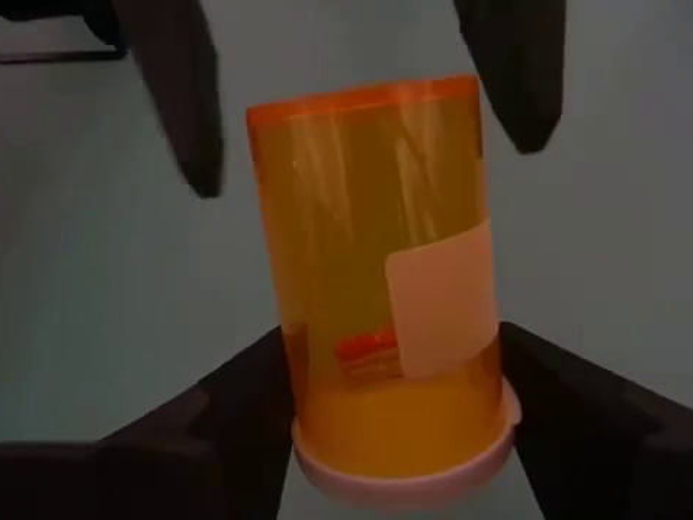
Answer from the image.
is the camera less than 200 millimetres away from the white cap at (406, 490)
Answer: yes
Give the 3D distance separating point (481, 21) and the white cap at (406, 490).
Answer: Roughly 84 millimetres.
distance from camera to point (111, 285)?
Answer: 242 millimetres from the camera.
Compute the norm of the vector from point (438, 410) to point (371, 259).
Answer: ~27 millimetres
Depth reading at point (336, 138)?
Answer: The depth is 74 millimetres.
